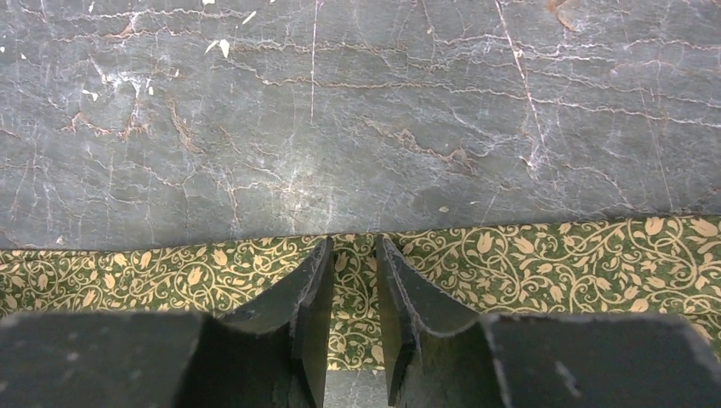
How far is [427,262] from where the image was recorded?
148 mm

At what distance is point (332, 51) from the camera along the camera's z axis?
0.16 m

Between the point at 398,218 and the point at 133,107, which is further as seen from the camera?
the point at 133,107

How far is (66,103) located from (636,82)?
25.6cm

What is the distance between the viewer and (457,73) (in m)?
0.15

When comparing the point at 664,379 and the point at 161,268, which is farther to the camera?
the point at 161,268

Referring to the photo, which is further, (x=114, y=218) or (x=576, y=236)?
(x=114, y=218)

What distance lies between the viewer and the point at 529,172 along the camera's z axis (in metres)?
0.15

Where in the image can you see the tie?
(553, 255)

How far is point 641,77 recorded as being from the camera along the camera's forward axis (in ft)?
0.45

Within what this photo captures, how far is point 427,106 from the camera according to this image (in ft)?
0.50

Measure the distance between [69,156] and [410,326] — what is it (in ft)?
0.66

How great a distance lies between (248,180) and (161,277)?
0.06m

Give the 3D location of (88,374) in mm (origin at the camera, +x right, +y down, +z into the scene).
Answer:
(-23, 14, 30)

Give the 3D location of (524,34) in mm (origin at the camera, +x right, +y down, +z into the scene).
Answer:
(66, -68, 145)

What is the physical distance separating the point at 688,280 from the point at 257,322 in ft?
0.49

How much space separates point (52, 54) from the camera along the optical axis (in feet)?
0.60

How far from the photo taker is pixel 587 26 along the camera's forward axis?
0.463ft
